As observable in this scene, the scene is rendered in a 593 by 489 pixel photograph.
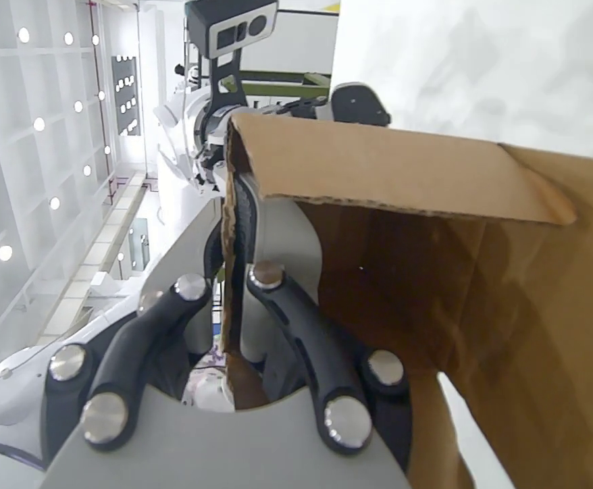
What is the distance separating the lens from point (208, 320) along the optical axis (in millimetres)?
85

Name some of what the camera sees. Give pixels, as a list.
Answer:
- carton [426, 272]

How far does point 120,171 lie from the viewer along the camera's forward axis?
6450 mm

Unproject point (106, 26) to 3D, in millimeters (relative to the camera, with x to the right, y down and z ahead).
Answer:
(-3969, -4556, 5529)

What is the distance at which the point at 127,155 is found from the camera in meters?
6.33

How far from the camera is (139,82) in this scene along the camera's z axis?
593.0 centimetres

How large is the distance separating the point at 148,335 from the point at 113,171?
7.73m

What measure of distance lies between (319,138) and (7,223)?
618.0cm

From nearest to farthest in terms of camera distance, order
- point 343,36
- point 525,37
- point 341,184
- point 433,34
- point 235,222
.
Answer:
1. point 341,184
2. point 235,222
3. point 525,37
4. point 433,34
5. point 343,36

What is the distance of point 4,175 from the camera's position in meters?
4.03

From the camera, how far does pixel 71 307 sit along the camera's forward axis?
5.09m

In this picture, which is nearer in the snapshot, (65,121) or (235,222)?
(235,222)

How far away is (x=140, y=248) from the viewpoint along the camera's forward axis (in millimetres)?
6210

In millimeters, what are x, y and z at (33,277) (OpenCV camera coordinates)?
(-4432, 634, 4801)

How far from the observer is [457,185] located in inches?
3.48

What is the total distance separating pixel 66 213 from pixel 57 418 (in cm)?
718.3

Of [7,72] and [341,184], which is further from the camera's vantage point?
[7,72]

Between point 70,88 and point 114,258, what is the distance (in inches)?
140.21
